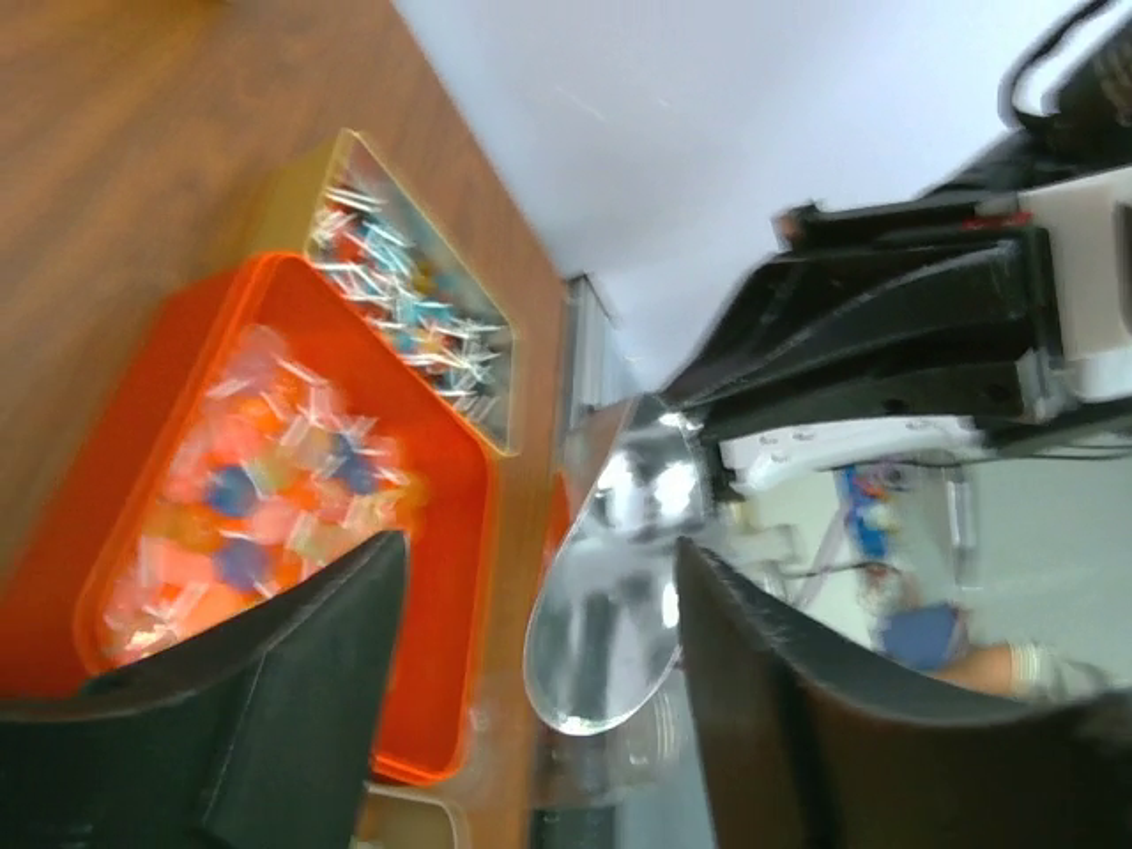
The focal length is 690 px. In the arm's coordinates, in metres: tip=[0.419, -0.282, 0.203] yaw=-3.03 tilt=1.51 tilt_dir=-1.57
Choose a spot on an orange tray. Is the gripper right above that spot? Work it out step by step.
Orange tray: at (89, 529)
Going straight down, the gripper lands at: (38, 664)
Offset right in the image ≈ -0.017 m (measured parallel to the ground, though from here the point appears right of the landing spot)
Offset up in the image ≈ 0.034 m
Image right, in the arm's axes = (cos(yaw), sin(yaw)) = (cos(-3.03), sin(-3.03)) = (-0.994, -0.111)
Image up, in the arm's axes = (-sin(yaw), cos(yaw)) = (0.111, -0.994)
Move = offset right * image right + offset up * image up = -0.017 * (-0.994, -0.111) + 0.034 * (0.111, -0.994) = (0.021, -0.032) m
New position = tip + move = (0.419, -0.282) + (0.021, -0.032) = (0.440, -0.314) m
Distance to move = sqrt(0.021^2 + (-0.032)^2) = 0.038 m
Lined up (within 0.02 m)? 0.038 >= 0.02, so no
